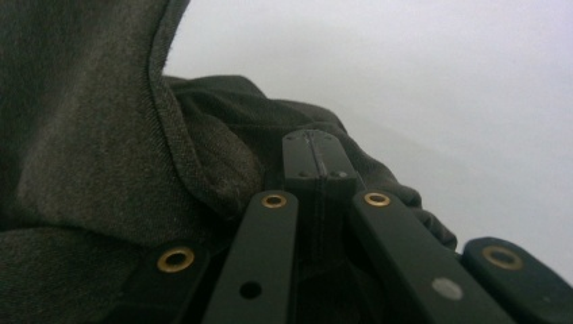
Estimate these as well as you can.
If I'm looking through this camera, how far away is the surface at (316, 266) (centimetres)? 9.3 cm
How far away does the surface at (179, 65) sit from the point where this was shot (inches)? 10.7 in
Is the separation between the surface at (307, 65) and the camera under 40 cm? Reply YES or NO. YES
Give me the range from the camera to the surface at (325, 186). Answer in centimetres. 8.5 cm
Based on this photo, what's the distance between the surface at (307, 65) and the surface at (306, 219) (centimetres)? 16.3 cm
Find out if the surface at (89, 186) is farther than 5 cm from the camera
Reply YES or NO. YES
